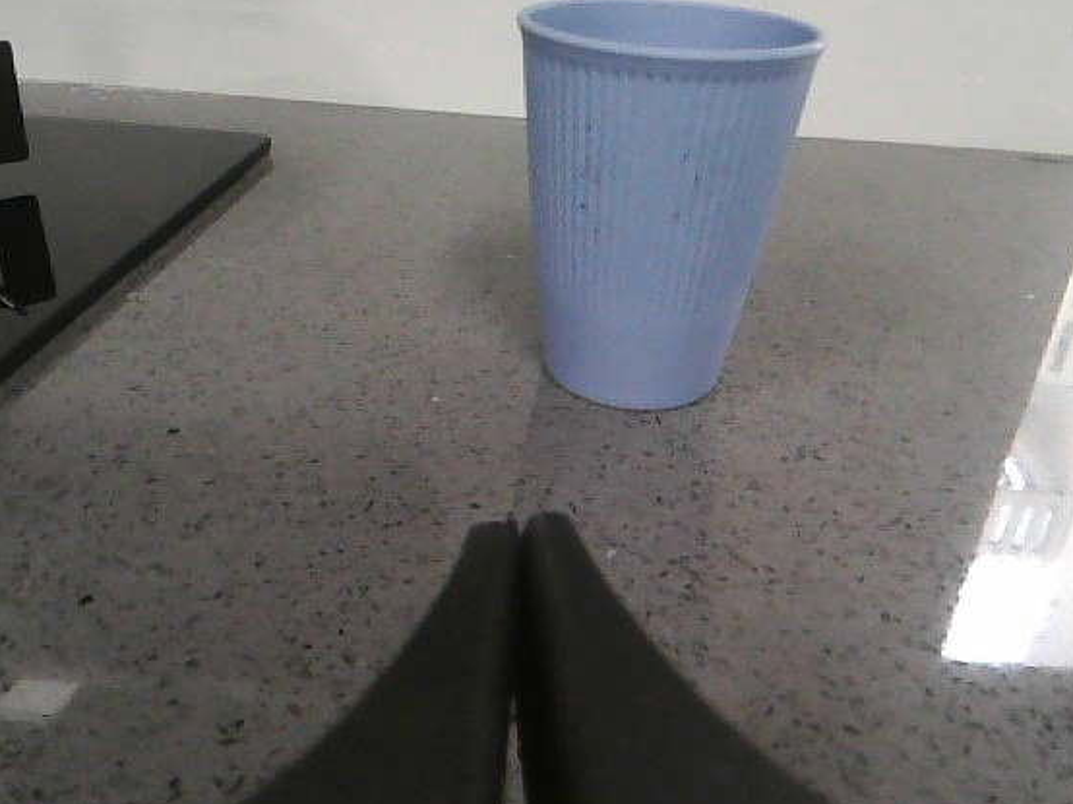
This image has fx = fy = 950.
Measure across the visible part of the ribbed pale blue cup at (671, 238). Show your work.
Actual size ~ 12.3 cm
Opposite edges: (671, 0), (671, 407)
Apparent size = 407 - 0 = 407 px
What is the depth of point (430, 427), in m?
0.27
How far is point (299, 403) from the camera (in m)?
0.28
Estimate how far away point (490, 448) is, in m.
0.26
